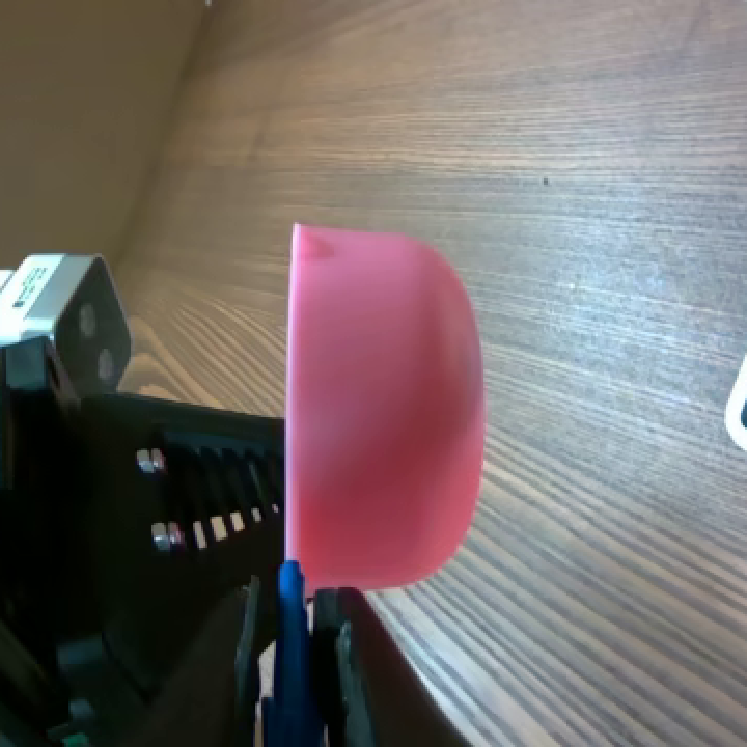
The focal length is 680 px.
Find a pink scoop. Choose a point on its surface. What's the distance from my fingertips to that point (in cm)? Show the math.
Where the fingertips would meet: at (292, 619), depth ≈ 9.5 cm
Pink scoop: at (386, 380), depth ≈ 11.3 cm
Forward = object depth - fingertip depth = 11.3 - 9.5 = 1.8 cm
Right of the fingertips ≈ 1.6 cm
Down from the fingertips ≈ -3.3 cm
Straight-line distance = sqrt(forward^2 + right^2 + down^2) = sqrt(1.8^2 + 1.6^2 + (-3.3)^2) = 4.1 cm
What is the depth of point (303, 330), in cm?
11.3
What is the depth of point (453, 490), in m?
0.12
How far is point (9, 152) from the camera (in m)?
0.71
